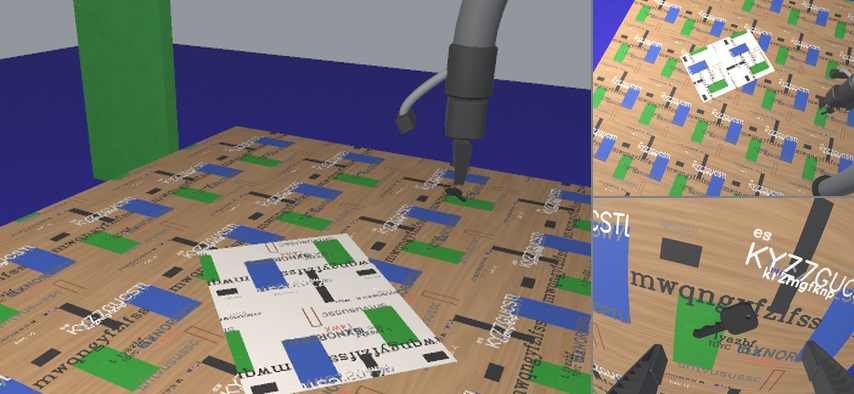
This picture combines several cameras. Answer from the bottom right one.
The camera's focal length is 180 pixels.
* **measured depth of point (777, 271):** 10.9 cm
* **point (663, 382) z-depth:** 18.6 cm
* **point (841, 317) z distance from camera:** 12.3 cm
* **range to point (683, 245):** 10.5 cm
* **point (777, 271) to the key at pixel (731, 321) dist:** 4.7 cm
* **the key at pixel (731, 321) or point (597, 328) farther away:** point (597, 328)
